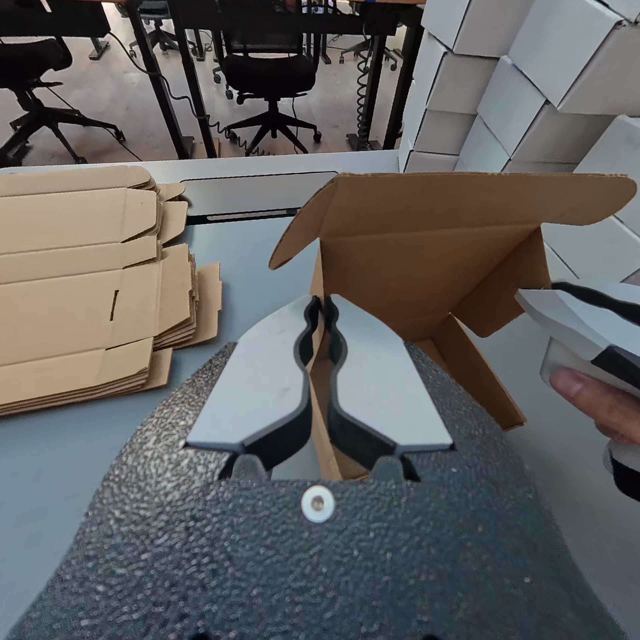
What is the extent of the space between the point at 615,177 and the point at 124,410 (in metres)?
0.35

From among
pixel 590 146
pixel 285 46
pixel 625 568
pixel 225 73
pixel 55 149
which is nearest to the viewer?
pixel 625 568

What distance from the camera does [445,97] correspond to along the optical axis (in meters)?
0.34

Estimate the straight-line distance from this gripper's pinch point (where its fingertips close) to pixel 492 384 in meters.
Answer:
0.17

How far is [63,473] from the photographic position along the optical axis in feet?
0.65

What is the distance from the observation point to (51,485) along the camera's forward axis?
0.19 m

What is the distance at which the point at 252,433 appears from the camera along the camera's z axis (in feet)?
0.21

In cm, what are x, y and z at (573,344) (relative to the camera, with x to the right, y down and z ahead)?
(13.9, 1.3, 14.7)

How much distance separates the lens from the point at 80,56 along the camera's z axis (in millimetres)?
2749

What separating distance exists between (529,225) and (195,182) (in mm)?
439

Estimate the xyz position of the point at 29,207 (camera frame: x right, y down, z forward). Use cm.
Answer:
(-35.1, -13.6, 32.4)

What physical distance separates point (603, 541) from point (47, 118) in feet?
8.80

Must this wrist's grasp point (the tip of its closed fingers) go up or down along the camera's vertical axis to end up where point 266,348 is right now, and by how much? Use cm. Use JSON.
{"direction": "down", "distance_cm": 2.0}

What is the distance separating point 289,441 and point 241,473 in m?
0.02

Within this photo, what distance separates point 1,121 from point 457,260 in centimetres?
323.4

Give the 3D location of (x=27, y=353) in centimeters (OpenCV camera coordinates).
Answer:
(-25.5, 2.9, 23.4)

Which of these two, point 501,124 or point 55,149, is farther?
point 55,149

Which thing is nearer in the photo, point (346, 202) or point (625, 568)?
point (346, 202)

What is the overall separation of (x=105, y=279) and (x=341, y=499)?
340 millimetres

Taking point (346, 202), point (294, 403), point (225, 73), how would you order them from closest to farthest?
point (294, 403), point (346, 202), point (225, 73)

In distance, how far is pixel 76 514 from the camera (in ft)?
0.60

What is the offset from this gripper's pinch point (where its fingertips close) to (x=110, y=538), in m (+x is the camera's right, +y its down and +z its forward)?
(-0.037, 0.050, -0.095)

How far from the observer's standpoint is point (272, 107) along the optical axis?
5.495 feet

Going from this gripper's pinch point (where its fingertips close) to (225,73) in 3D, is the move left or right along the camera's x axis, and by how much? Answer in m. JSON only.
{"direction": "left", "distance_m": 0.518}

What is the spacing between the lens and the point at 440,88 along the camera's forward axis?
0.33m

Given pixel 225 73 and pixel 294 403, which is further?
pixel 225 73

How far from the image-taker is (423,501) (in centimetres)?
4.9
